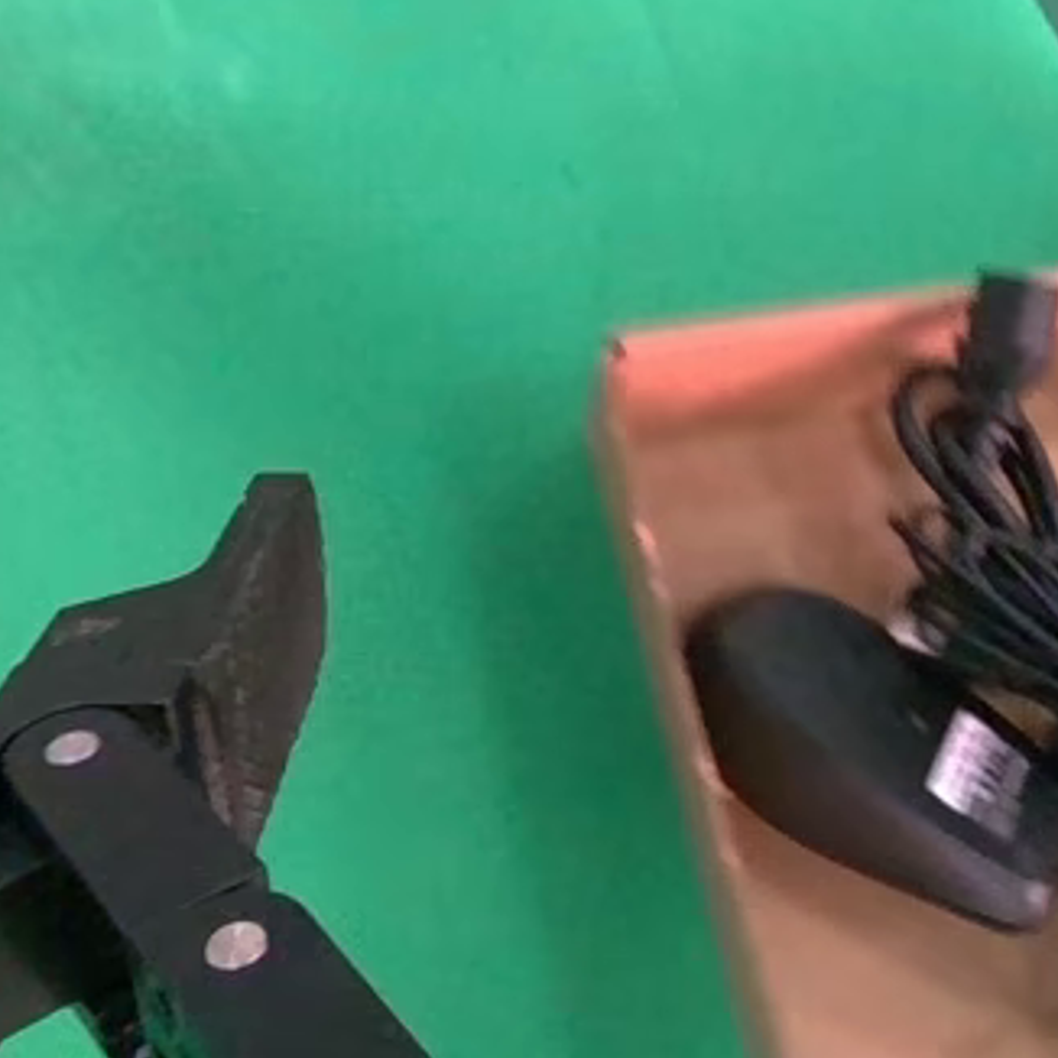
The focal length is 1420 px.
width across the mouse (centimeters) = 5.1
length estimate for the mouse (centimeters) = 10.1
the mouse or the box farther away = box
